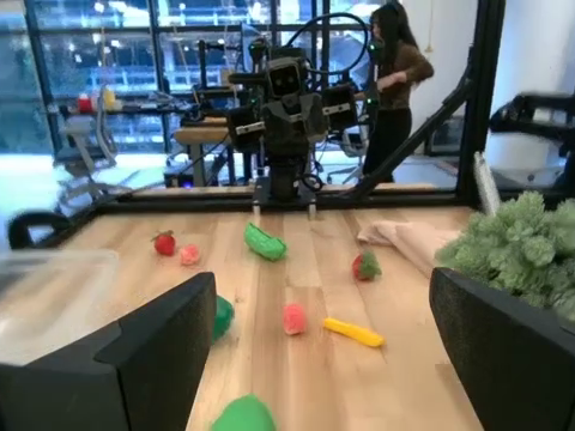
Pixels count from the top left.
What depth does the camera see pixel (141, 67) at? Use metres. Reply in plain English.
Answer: The z-distance from the camera to pixel (141, 67) is 4.042 metres.
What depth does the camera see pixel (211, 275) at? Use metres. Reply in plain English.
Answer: The z-distance from the camera to pixel (211, 275) is 0.104 metres.
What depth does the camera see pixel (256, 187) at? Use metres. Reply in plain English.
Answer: The z-distance from the camera to pixel (256, 187) is 0.848 metres.
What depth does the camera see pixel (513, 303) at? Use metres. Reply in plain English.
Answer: The z-distance from the camera to pixel (513, 303) is 0.081 metres.
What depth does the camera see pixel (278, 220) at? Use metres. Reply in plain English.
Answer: The z-distance from the camera to pixel (278, 220) is 0.718 metres.
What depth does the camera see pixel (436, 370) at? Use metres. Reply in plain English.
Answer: The z-distance from the camera to pixel (436, 370) is 0.342 metres.
